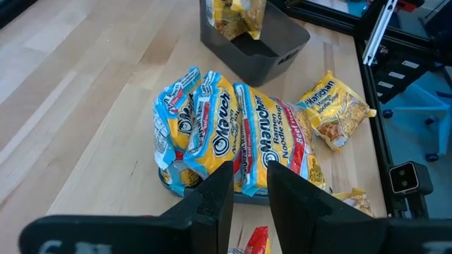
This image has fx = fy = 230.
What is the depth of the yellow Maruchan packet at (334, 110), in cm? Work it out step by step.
Real size ≈ 10.6 cm
Opposite edges: (312, 88), (354, 130)
Size in pixels = √((354 - 312)² + (130 - 88)²) = 59 px
Depth = focal length · real size / size in pixels = 230 · 10.6 / 59 = 41.3 cm
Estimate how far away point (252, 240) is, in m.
0.181
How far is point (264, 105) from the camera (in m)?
0.272
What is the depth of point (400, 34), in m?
0.631
